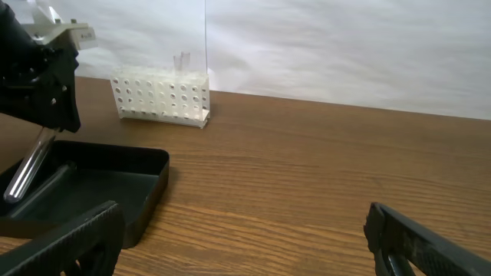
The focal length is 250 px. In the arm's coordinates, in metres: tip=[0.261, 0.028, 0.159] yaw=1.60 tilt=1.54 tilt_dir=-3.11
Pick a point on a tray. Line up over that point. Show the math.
Tray: at (115, 191)
Spot straight below the gripper: below the image
Offset right in the image ≈ -0.173 m
Offset up in the image ≈ 0.185 m
Image right, in the arm's axes = (cos(yaw), sin(yaw)) = (cos(1.60), sin(1.60)) = (-0.029, 1.000)
Image up, in the arm's axes = (-sin(yaw), cos(yaw)) = (-1.000, -0.029)
Move = offset right × image right + offset up × image up = -0.173 × (-0.029, 1.000) + 0.185 × (-1.000, -0.029) = (-0.180, -0.178) m
Target = tip + move = (0.261, 0.028) + (-0.180, -0.178) = (0.081, -0.150) m
Length of the move = √((-0.180)² + (-0.178)²) = 0.253 m
Lined up to begin with (within 0.02 m)? 0.253 ≥ 0.02, so no
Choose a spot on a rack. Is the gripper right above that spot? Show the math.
Rack: at (160, 96)
Spot straight below the gripper: below the image
Offset right in the image ≈ -0.163 m
Offset up in the image ≈ 0.379 m
Image right, in the arm's axes = (cos(yaw), sin(yaw)) = (cos(1.60), sin(1.60)) = (-0.029, 1.000)
Image up, in the arm's axes = (-sin(yaw), cos(yaw)) = (-1.000, -0.029)
Move = offset right × image right + offset up × image up = -0.163 × (-0.029, 1.000) + 0.379 × (-1.000, -0.029) = (-0.374, -0.174) m
Target = tip + move = (0.261, 0.028) + (-0.374, -0.174) = (-0.113, -0.146) m
Length of the move = √((-0.374)² + (-0.174)²) = 0.412 m
Lined up (within 0.02 m)? 0.412 ≥ 0.02, so no
